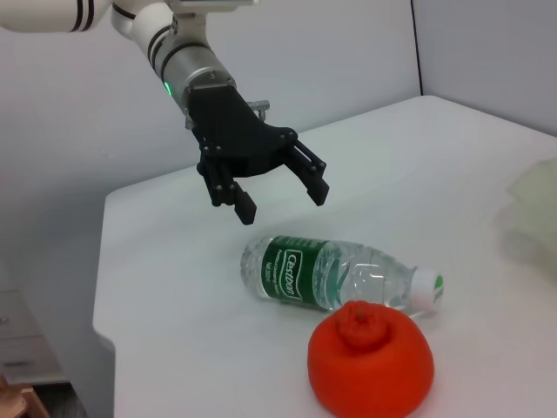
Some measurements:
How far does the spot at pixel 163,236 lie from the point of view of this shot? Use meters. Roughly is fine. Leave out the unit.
0.69
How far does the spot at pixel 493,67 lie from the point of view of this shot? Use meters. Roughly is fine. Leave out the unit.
0.77
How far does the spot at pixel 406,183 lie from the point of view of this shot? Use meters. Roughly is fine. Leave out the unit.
0.66
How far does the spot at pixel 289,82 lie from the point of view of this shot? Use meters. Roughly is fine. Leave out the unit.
0.92
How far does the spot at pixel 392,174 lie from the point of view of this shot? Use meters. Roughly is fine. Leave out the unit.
0.70
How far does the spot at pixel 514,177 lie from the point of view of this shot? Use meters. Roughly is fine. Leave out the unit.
0.62
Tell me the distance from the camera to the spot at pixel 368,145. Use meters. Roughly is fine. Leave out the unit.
0.81
